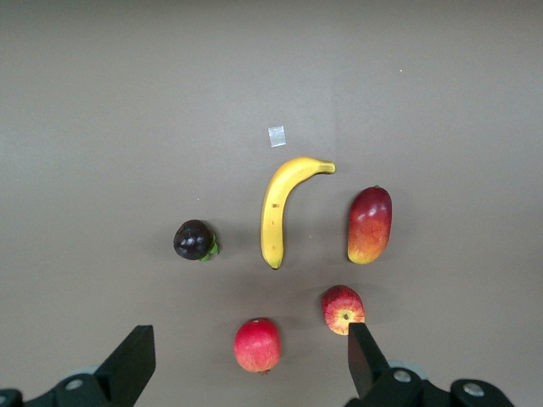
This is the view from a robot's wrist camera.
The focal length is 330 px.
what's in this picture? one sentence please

several pieces of fruit and a dark round eggplant-like item are spread out on a plain grey surface, with two black gripper fingers at the bottom edge.

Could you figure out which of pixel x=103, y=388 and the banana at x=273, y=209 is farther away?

the banana at x=273, y=209

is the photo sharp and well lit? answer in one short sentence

yes, it's reasonably sharp with soft, fairly even lighting.

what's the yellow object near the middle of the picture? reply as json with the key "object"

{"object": "banana"}

